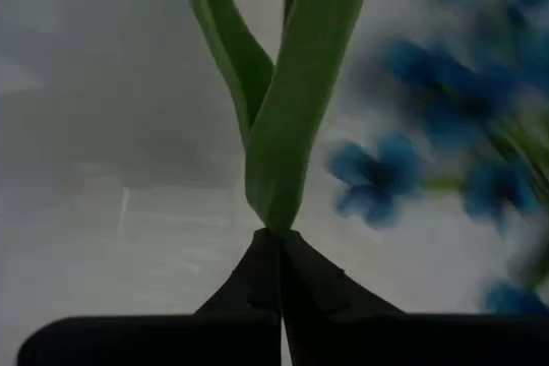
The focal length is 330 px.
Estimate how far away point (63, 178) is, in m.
0.113
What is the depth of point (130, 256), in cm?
13.3
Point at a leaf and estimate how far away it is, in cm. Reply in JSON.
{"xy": [320, 19], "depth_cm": 8.8}
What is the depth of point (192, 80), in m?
0.113
